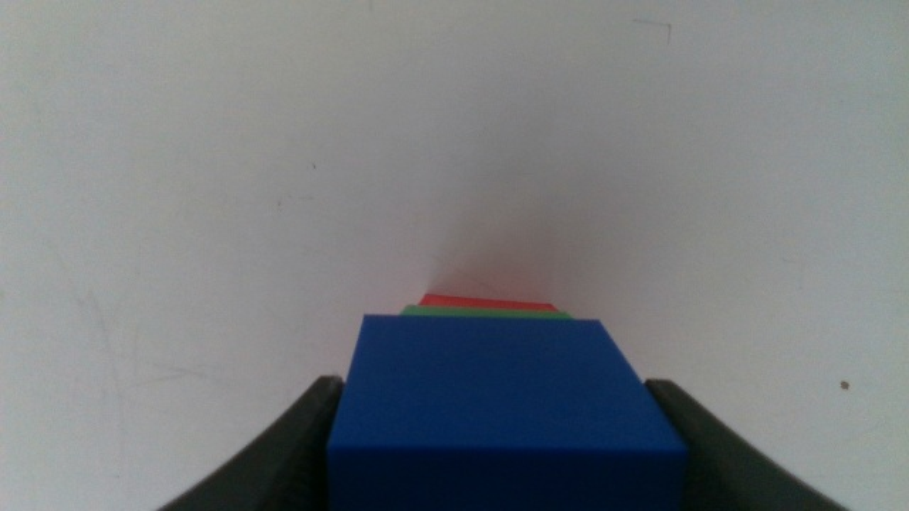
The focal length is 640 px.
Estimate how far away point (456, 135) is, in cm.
23.3
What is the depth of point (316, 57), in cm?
23.1
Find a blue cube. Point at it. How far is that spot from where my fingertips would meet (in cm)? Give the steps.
Where the fingertips would meet: at (490, 425), depth ≈ 11.9 cm
Blue cube: at (500, 418), depth ≈ 10.4 cm
Ahead = object depth - fingertip depth = 10.4 - 11.9 = -1.5 cm
Right of the fingertips ≈ 0.1 cm
Down from the fingertips ≈ -0.5 cm
Distance = √(ahead² + right² + down²) = √((-1.5)² + 0.1² + (-0.5)²) = 1.6 cm
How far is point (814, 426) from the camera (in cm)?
24.3
